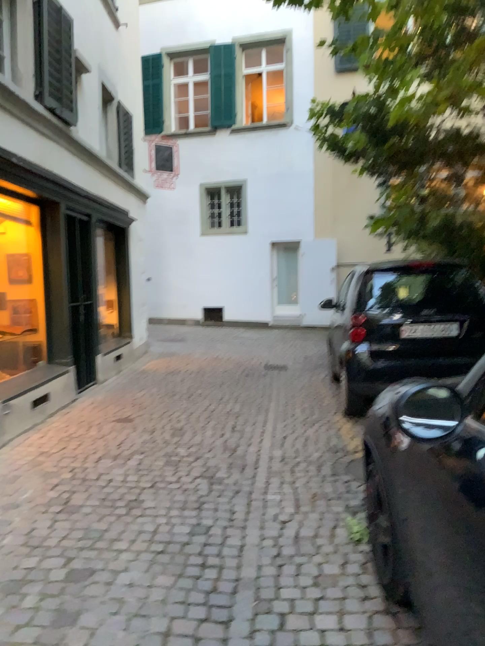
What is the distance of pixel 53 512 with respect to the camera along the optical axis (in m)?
3.07

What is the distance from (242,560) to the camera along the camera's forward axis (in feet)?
8.43

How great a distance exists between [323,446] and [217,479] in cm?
103

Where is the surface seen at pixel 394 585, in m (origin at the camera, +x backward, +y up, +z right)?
(-2.29, -1.15, 0.65)

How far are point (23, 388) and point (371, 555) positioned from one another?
3.37 m

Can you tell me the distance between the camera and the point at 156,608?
2.21 m

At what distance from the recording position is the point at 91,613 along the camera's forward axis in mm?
2172

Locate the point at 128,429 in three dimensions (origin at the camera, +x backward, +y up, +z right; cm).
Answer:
(-470, -99, -99)

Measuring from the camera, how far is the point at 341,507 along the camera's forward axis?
3.10 meters

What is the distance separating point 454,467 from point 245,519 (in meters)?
1.84

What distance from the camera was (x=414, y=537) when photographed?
1859 millimetres

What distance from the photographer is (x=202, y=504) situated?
3174 mm

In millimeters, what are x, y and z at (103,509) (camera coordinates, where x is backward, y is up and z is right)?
(-3098, -1119, -795)

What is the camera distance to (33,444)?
422 cm

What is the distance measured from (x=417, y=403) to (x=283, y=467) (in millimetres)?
2523

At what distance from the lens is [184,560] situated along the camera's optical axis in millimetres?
2566
